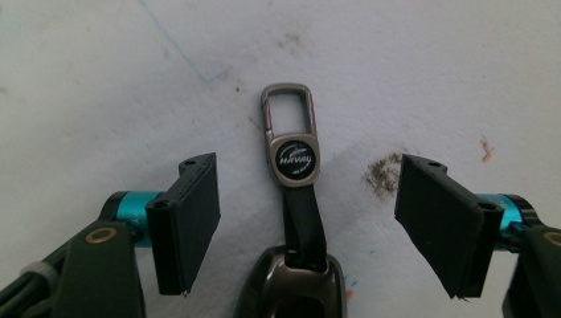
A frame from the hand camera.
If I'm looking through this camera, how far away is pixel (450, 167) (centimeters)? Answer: 13.3 centimeters
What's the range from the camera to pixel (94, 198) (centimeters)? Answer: 10.1 centimeters
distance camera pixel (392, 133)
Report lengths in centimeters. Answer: 12.9 centimeters
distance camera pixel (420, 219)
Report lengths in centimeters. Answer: 8.6 centimeters
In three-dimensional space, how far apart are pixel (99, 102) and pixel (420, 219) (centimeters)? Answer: 11.8 centimeters
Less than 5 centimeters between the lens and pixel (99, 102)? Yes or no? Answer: No
